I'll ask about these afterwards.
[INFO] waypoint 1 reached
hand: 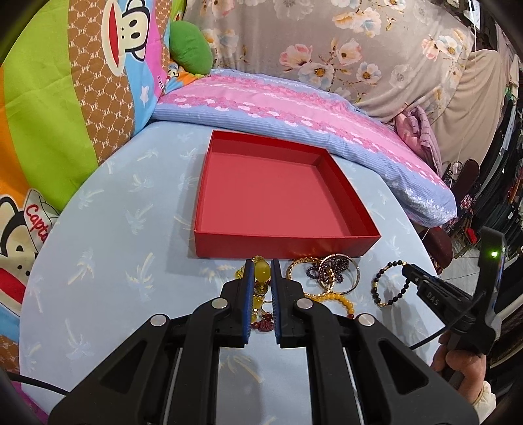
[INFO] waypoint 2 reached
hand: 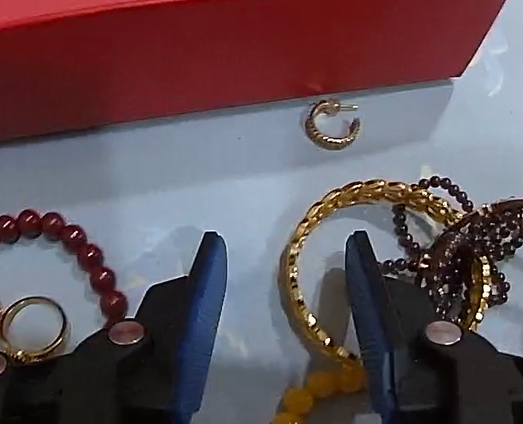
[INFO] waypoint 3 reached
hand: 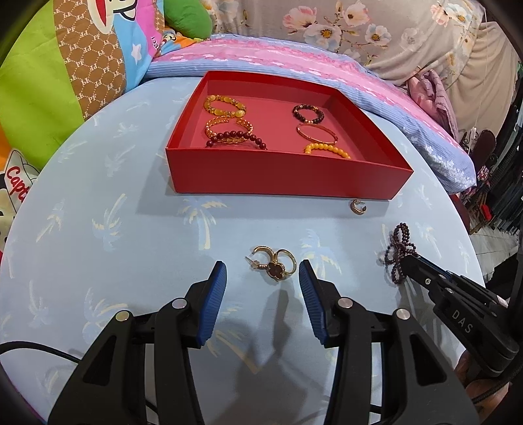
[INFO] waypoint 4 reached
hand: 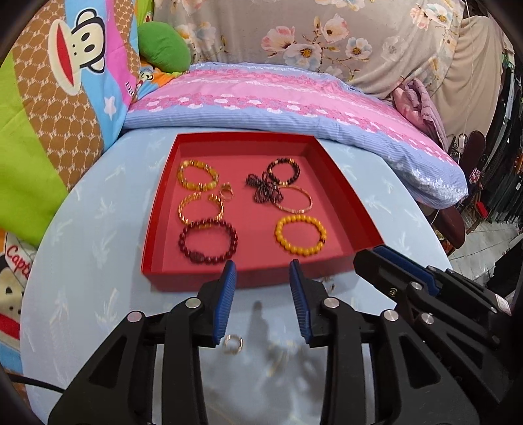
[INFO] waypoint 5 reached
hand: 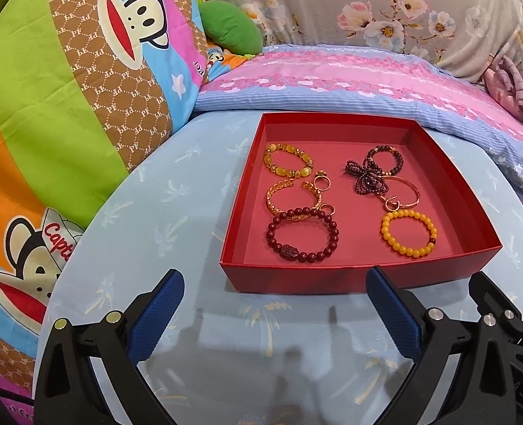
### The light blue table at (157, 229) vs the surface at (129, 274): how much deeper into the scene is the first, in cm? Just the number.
3.9

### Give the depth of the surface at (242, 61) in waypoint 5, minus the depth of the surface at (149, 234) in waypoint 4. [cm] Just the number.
50.8

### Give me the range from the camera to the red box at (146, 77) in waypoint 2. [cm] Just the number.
12.6

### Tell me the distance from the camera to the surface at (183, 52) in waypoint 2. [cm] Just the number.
12.0

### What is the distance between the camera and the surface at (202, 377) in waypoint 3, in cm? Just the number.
8.8

